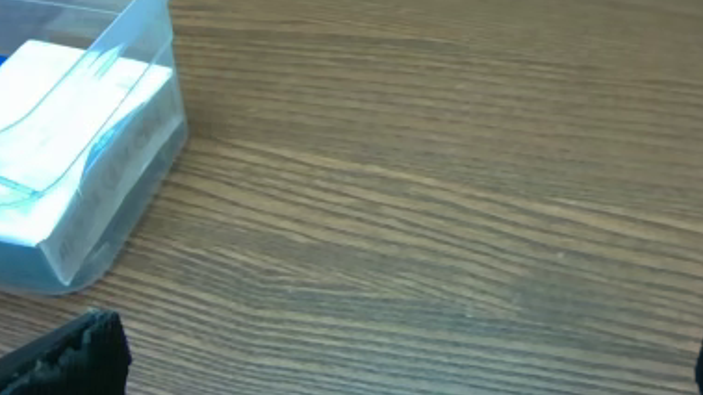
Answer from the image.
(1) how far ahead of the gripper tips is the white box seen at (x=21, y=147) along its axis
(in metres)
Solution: 0.116
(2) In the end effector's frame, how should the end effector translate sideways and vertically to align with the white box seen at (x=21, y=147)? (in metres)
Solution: 0.136 left; 0.024 down
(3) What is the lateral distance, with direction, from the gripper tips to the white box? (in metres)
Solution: 0.136 left
